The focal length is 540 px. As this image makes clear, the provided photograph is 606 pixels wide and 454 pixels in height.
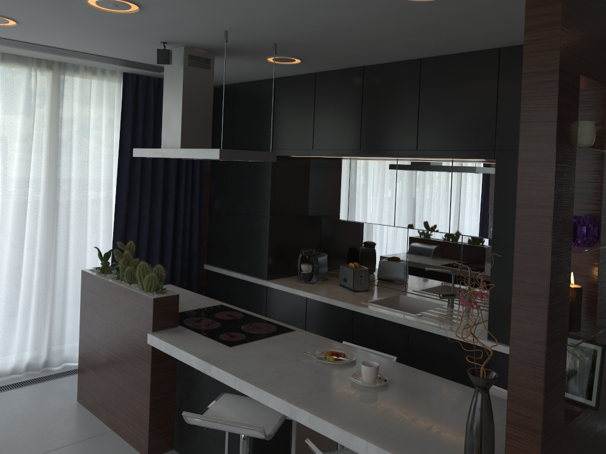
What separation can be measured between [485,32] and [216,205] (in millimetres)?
3188

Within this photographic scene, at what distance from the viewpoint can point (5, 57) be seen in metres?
4.08

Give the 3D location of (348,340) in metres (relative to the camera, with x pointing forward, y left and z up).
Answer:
(4.19, -0.35, -0.85)

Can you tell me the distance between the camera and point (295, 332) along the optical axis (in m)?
3.39

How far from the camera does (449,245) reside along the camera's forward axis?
4290 mm

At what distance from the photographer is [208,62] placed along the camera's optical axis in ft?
12.1

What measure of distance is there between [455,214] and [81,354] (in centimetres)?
292

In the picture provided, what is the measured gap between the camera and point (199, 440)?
3.27 meters

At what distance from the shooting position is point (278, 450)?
3.06 m

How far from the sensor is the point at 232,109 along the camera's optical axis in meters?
5.08

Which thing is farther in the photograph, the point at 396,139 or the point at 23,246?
the point at 23,246

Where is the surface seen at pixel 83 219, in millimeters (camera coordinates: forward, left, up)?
(4621, 1876, 64)

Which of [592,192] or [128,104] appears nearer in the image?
[592,192]

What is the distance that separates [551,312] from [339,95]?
2.84 metres

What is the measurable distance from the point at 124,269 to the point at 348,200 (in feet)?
6.58

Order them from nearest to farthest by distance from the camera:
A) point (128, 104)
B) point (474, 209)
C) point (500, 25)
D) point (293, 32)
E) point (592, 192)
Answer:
point (592, 192)
point (500, 25)
point (293, 32)
point (474, 209)
point (128, 104)

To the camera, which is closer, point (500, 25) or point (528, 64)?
point (528, 64)

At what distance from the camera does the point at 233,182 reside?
512cm

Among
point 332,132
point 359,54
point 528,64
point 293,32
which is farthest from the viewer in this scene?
point 332,132

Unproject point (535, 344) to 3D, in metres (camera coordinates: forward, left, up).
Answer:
(1.65, -0.69, -0.35)

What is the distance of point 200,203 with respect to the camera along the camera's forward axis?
17.9 ft

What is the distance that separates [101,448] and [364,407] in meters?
1.92

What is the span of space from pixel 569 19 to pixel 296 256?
3718 millimetres
